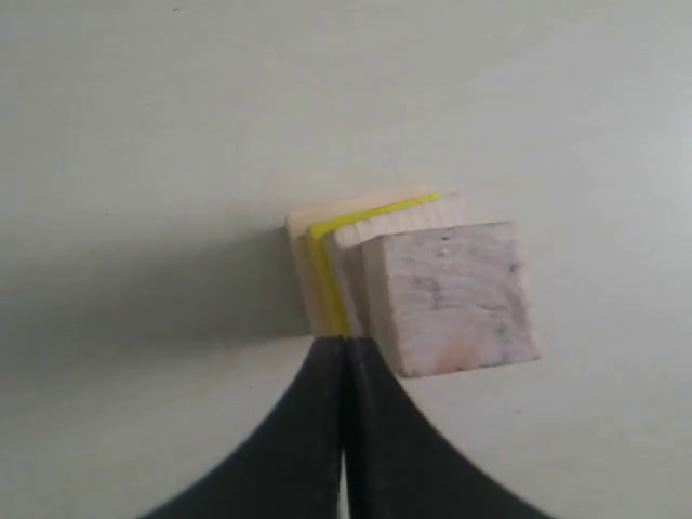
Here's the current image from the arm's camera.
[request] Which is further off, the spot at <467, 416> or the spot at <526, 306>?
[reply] the spot at <467, 416>
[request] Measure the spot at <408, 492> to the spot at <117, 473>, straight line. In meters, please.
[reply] Looks like 0.338m.
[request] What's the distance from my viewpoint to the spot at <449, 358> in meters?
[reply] Close to 0.139m.
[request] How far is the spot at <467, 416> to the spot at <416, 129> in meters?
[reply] roughly 0.204m
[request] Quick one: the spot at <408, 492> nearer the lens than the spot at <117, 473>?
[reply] yes
